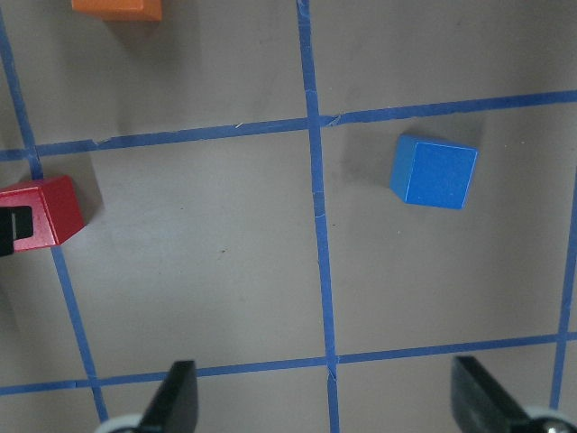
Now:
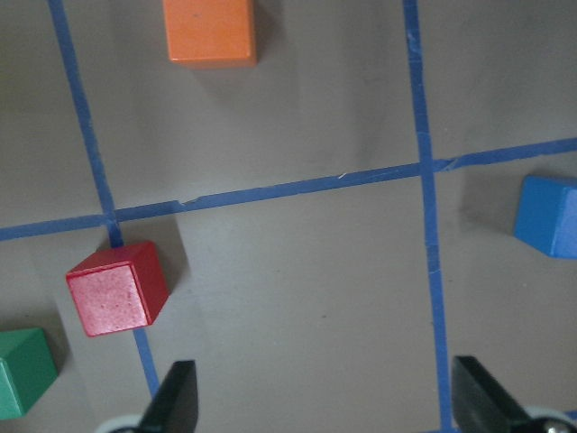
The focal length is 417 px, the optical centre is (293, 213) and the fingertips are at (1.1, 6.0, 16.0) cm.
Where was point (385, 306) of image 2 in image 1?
[277, 245]
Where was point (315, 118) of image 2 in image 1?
[215, 71]
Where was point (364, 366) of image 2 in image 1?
[259, 298]
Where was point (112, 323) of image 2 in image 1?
[24, 241]
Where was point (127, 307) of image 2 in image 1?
[37, 228]
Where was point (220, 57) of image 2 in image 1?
[115, 9]
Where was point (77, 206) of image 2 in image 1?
[2, 140]
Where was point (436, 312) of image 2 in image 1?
[322, 252]
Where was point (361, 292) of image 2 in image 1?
[255, 231]
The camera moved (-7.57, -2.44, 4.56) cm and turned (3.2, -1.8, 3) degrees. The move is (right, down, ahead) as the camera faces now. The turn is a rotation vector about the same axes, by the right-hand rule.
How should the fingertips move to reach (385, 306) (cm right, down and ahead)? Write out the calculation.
In image 1: (277, 245)
Lens distortion: small
Without the rotation = (277, 245) rotated by (-3.2, 1.8, -3) degrees = (292, 269)
Disparity in x = 292 - 385 = -93 px
Pixels from centre = 292 - 293 = -1 px
Depth = (focal length · move right - pixels from centre · move ahead) / disparity = (417 · (-7.57) - (-1) · 4.56) / (-93) = (-3156.69 - (-4.56)) / (-93) = -3152.13 / (-93) = 33.9 cm
Right of the camera = (x - centre x) · depth / focal length = (385 - 293) · 33.9 / 417 = 7.5 cm
Down from the camera = (y - centre y) · depth / focal length = (306 - 213) · 33.9 / 417 = 7.6 cm
From the fingertips = (right, down, depth) - fingertips = (7.5, 7.6, 33.9) - (1.1, 6.0, 16.0) = (6.4, 1.6, 17.9) cm
Between the fingers? no
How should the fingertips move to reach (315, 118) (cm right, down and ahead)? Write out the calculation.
In image 1: (215, 71)
Lens distortion: small
Without the rotation = (215, 71) rotated by (-3.2, 1.8, -3) degrees = (223, 101)
Disparity in x = 223 - 315 = -92 px
Pixels from centre = 223 - 293 = -70 px
Depth = (focal length · move right - pixels from centre · move ahead) / disparity = (417 · (-7.57) - (-70) · 4.56) / (-92) = (-3156.69 - (-319.2)) / (-92) = -2837.49 / (-92) = 30.8 cm
Right of the camera = (x - centre x) · depth / focal length = (315 - 293) · 30.8 / 417 = 1.6 cm
Down from the camera = (y - centre y) · depth / focal length = (118 - 213) · 30.8 / 417 = -7.0 cm
From the fingertips = (right, down, depth) - fingertips = (1.6, -7.0, 30.8) - (1.1, 6.0, 16.0) = (0.5, -13.0, 14.8) cm
Between the fingers? no
